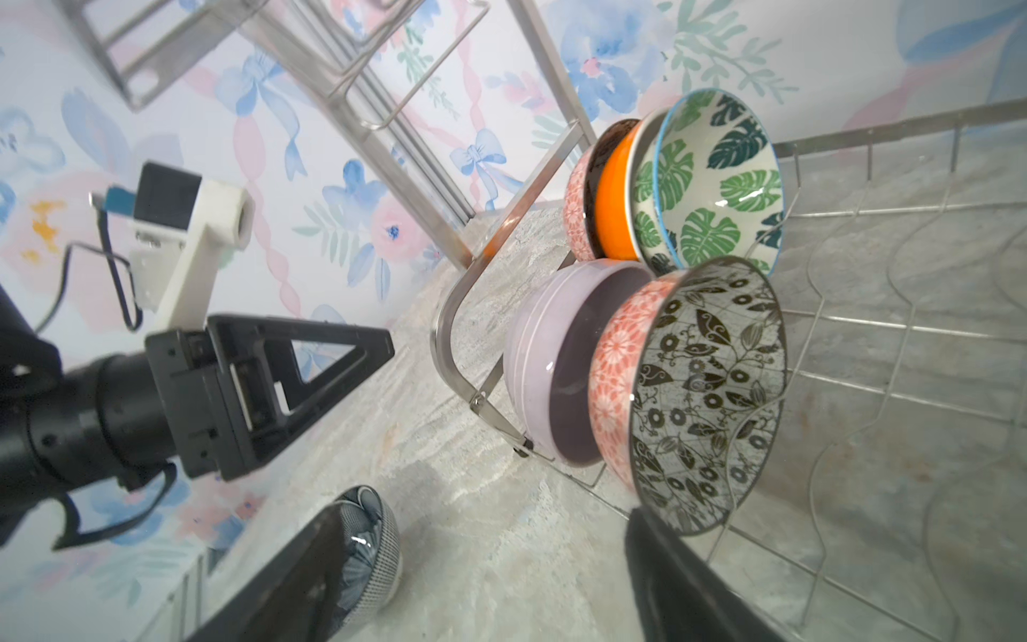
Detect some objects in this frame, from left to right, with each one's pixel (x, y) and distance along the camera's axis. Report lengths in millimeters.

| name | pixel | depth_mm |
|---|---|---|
| light purple bowl | [552, 341] | 171 |
| orange bowl | [614, 227] | 227 |
| green leaf patterned bowl | [656, 252] | 218 |
| black floral patterned bowl | [710, 378] | 207 |
| green leaf patterned bowl | [717, 182] | 266 |

